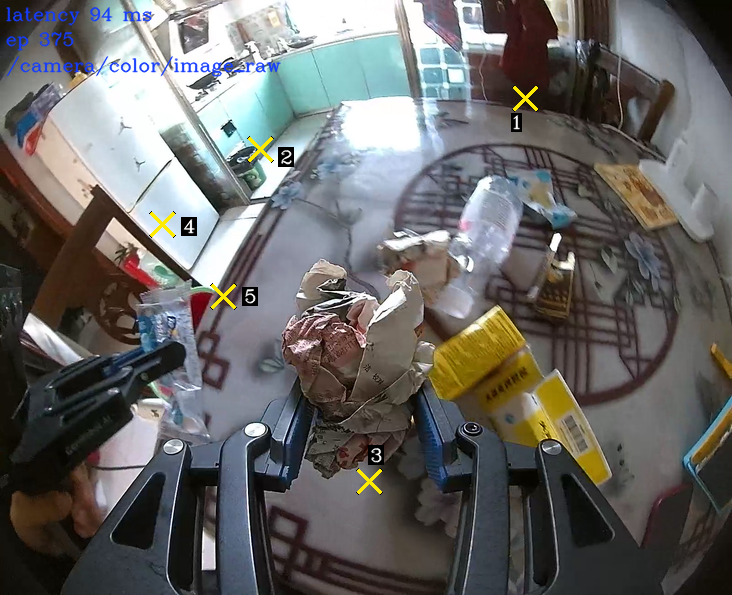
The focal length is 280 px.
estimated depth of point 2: 212 centimeters.
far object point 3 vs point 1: Point 1.
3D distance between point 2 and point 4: 122 centimeters.
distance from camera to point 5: 36 centimeters.
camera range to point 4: 134 centimeters.
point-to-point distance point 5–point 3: 30 centimeters.
